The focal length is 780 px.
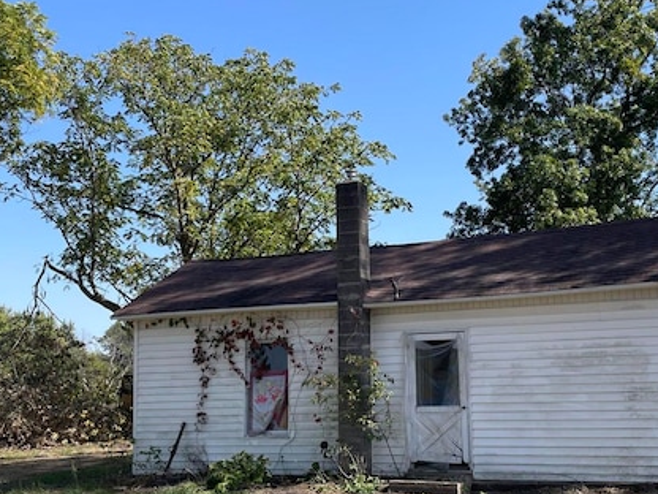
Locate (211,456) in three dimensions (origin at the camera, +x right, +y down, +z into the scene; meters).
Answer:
(-2.00, 3.56, 13.16)

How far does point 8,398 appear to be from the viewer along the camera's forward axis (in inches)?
810

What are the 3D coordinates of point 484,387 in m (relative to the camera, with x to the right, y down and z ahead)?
(2.33, 2.10, 11.57)

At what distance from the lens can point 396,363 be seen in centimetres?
1223

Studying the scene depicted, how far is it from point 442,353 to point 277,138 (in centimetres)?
1557

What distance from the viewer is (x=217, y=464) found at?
39.9 feet

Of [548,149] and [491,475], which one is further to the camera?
[548,149]

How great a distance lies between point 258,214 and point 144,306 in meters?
11.2

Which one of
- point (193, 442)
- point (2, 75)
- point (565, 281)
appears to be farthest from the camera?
point (2, 75)

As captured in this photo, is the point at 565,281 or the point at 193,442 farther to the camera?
the point at 193,442

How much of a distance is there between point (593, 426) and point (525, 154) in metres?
15.2

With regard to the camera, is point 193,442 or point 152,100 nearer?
point 193,442

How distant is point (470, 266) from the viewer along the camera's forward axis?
13.0m

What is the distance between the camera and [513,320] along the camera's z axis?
11568 mm

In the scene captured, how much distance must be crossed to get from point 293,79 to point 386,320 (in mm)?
16100

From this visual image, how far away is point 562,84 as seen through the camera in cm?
2657

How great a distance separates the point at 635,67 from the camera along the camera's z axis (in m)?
25.3

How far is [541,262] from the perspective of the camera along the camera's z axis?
1235 centimetres

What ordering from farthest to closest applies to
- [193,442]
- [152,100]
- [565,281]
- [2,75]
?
1. [152,100]
2. [2,75]
3. [193,442]
4. [565,281]

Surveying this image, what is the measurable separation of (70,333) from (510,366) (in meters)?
13.9

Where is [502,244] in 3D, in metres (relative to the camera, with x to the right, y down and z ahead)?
(3.10, -0.04, 13.92)

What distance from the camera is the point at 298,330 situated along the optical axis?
13.0 metres

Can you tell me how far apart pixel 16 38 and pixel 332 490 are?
15.7 metres
